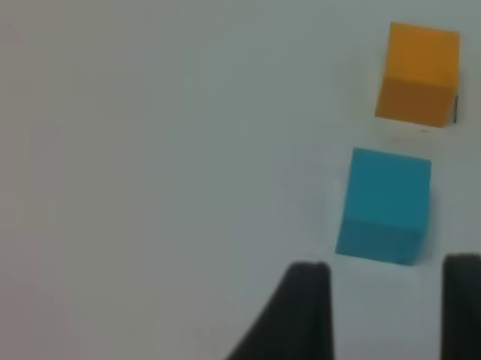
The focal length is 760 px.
Q1. With scissors working up from the picture's bottom, which of the orange cube seen at (421, 72) or the light blue cube seen at (386, 205) do they reach first?
A1. The light blue cube.

Q2. For a narrow frame that holds only half the photo, right or left, which half should go in so the orange cube seen at (421, 72) is excluded?
A2. Left.

Q3. If the orange cube seen at (421, 72) were knocked straight sideways toward the closer of the photo's left and right edges, which edge would it head for, left or right?
A3. Right.

